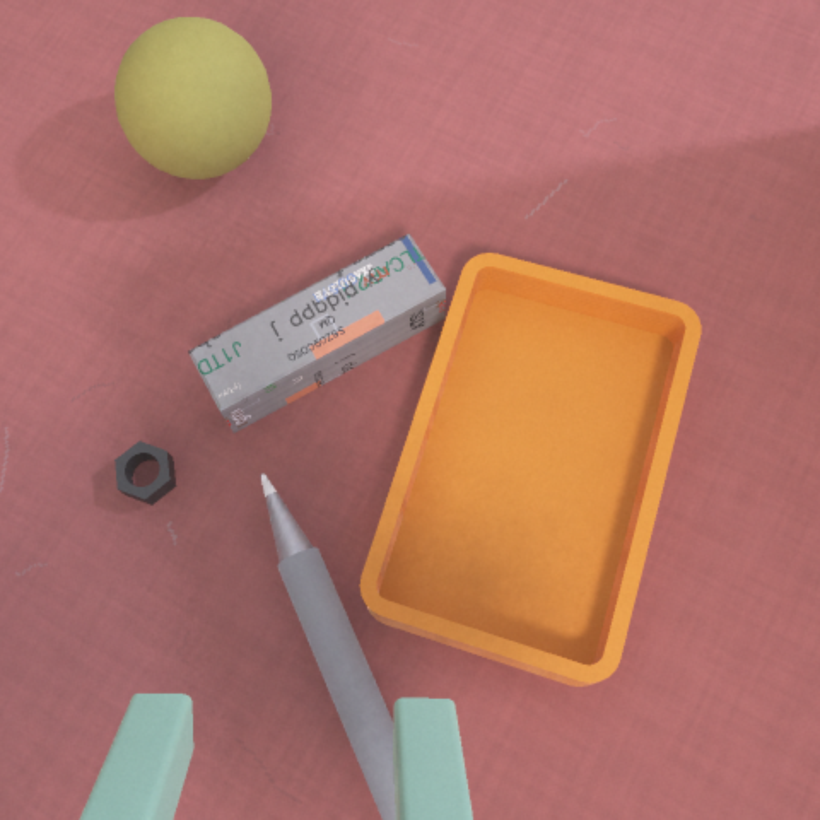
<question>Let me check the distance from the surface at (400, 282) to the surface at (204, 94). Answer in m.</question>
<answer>0.06</answer>
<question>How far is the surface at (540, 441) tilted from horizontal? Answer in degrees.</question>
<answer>0</answer>
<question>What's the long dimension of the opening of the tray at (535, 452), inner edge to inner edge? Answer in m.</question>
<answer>0.08</answer>
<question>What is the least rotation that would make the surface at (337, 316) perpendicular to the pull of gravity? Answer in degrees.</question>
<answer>0</answer>
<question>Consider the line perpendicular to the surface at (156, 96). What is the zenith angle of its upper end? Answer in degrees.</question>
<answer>36</answer>
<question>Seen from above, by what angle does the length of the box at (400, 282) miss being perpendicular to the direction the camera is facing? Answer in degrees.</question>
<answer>30</answer>
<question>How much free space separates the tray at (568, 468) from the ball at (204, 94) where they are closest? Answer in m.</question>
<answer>0.06</answer>
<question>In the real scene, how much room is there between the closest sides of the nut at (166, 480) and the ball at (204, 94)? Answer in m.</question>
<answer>0.07</answer>
